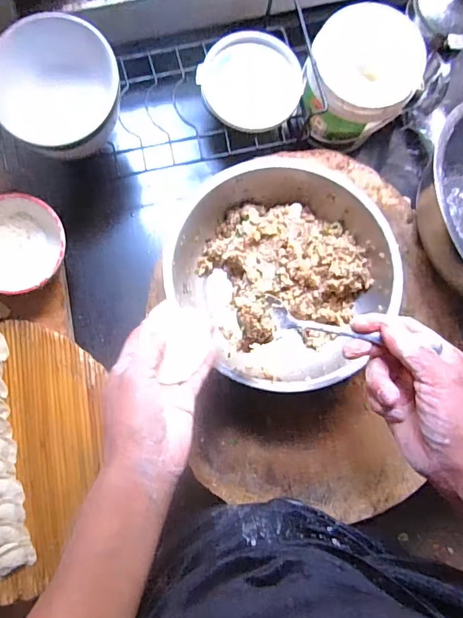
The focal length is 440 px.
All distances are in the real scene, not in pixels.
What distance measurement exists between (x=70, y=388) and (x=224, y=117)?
0.387m

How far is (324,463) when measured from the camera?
19.95 inches

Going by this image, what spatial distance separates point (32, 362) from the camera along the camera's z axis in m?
0.513

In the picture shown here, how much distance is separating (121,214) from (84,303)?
13.1 centimetres

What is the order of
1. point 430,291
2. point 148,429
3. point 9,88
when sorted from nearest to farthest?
point 148,429, point 9,88, point 430,291

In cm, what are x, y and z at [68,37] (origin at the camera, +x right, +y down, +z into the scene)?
(-17.6, -28.7, 47.8)

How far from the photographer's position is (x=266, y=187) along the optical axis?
0.506m

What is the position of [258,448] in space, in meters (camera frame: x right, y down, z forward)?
(0.028, 0.160, 0.499)

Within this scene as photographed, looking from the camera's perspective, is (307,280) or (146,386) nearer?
(146,386)

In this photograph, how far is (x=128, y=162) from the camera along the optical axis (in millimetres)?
580

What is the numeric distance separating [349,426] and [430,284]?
19.4 cm

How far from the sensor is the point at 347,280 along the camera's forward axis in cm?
48.2

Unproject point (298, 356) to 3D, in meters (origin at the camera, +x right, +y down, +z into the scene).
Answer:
(0.071, 0.055, 0.493)

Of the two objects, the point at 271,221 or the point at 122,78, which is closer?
the point at 271,221

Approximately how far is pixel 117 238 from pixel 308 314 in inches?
11.11

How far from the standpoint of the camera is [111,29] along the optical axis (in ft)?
1.743

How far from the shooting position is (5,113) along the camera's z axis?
46.7cm

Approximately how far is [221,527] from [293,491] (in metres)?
0.100

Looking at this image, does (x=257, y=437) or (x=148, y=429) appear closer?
(x=148, y=429)

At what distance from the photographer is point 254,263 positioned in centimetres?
49.8

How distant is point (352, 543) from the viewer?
1.358ft

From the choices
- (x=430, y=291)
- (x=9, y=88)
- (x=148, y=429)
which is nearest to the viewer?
(x=148, y=429)

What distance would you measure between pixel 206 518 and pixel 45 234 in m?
0.387
